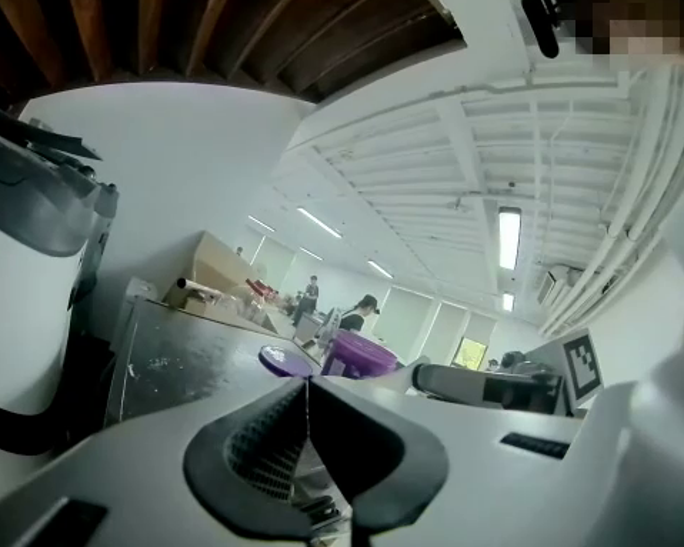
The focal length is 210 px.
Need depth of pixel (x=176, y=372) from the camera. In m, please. 0.274m
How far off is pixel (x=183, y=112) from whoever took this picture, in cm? 92.4cm
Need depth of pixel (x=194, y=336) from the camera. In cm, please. 42.9cm
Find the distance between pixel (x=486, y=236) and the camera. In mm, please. 2320mm
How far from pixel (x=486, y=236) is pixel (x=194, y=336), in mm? 2826mm
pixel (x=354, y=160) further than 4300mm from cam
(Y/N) N
